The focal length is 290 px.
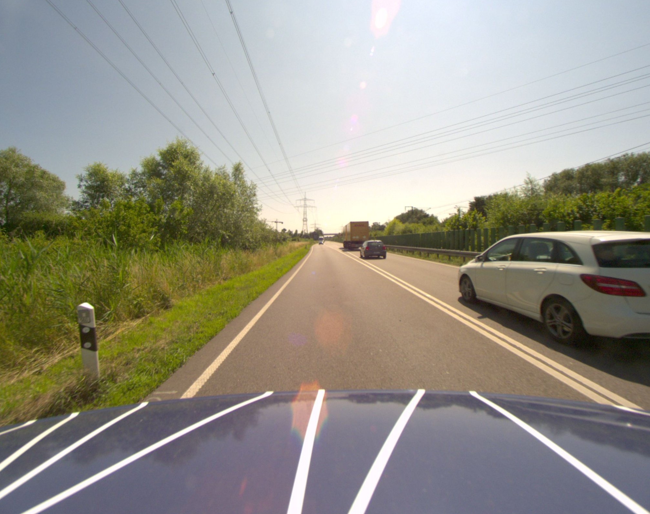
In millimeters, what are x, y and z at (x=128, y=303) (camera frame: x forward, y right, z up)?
(5833, -3890, -912)

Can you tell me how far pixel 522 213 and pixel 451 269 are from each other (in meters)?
5.30

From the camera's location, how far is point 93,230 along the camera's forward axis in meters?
11.7

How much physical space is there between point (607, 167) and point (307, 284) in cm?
6409

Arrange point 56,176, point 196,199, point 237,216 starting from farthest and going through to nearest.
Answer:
point 56,176, point 237,216, point 196,199

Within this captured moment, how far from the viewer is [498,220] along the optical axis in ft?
56.3

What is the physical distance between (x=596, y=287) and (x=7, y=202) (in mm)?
47536

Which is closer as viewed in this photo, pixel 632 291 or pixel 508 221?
pixel 632 291

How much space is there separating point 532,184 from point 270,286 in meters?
16.2

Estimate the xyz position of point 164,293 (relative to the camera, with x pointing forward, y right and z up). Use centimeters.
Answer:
(727, -396, -90)

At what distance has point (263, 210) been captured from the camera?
27781mm

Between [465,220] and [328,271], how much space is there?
1370 centimetres

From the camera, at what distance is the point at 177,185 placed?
15.4m

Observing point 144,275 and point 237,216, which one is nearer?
point 144,275

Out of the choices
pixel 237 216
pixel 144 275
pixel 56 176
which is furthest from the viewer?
pixel 56 176

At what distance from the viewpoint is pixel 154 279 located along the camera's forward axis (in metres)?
6.94

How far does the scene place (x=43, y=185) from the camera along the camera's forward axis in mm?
33128

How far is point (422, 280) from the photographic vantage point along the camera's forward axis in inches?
450

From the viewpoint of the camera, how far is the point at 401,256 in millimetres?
25566

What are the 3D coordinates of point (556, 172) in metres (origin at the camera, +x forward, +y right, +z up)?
(63.08, 49.50, 18.10)

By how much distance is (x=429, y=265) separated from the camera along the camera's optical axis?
1735 centimetres

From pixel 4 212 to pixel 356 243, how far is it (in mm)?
39194

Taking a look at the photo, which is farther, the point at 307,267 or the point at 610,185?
the point at 610,185
